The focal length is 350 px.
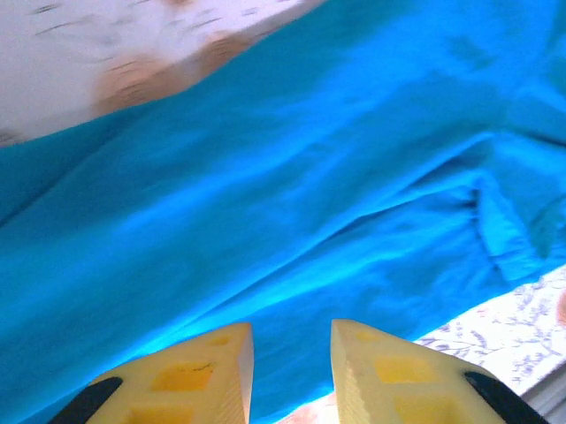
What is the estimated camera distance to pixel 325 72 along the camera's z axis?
0.16 meters

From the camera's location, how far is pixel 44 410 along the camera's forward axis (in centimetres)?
14.2

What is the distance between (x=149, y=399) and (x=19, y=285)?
10.2 centimetres

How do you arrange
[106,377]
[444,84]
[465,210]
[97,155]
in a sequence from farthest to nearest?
[465,210] > [444,84] > [97,155] > [106,377]

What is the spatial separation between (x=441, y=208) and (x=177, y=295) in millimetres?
155

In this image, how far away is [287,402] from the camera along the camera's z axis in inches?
7.36

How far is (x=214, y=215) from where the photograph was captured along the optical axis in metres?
0.15

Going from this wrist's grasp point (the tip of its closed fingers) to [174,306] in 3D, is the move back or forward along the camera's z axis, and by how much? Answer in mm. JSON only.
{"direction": "forward", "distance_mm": 51}

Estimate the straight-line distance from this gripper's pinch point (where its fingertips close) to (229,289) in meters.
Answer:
0.07

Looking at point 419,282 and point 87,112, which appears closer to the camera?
point 87,112

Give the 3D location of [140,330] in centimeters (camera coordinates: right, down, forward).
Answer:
(-6.0, 4.9, 14.2)

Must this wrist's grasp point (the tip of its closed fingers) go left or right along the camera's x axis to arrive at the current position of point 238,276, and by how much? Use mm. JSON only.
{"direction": "left", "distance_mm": 23}

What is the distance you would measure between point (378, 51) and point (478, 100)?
0.231 ft

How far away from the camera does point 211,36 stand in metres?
0.15

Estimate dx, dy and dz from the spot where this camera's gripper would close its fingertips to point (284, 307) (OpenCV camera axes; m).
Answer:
(-0.003, 0.016, 0.090)

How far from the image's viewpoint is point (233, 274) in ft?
0.50

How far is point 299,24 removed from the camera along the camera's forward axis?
15.5cm

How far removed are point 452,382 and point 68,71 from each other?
164 mm

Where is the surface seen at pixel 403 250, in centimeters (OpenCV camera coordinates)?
(6.9, 2.2, 20.2)

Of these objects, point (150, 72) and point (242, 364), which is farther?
point (150, 72)

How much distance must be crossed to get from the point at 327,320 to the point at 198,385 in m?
0.13

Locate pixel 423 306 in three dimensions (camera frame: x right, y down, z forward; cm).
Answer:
(8.6, 5.9, 21.5)

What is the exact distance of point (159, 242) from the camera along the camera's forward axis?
144mm

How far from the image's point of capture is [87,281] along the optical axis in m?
0.14

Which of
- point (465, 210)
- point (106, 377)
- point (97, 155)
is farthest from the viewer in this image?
point (465, 210)

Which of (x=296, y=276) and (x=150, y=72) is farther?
(x=296, y=276)

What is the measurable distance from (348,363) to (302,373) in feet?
0.43
